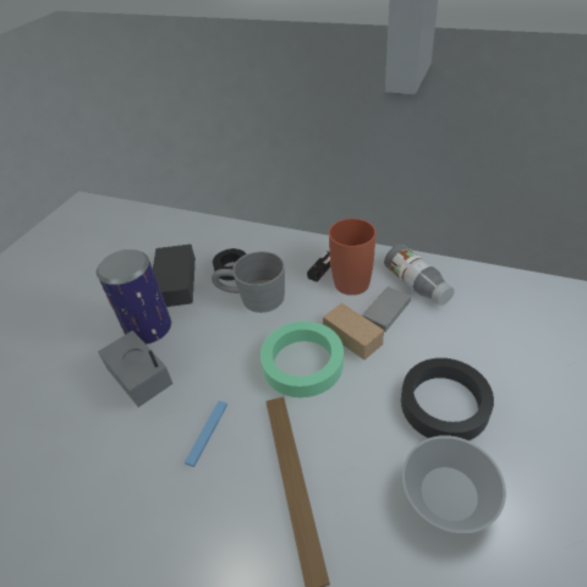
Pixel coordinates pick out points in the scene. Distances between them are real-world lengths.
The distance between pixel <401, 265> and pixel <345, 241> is 0.09 m.
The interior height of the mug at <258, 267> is 0.05 m.
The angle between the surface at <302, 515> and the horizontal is 0 deg.
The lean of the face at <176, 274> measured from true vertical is 90 deg.
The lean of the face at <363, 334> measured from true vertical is 89 deg.
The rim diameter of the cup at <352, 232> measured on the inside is 0.06 m.
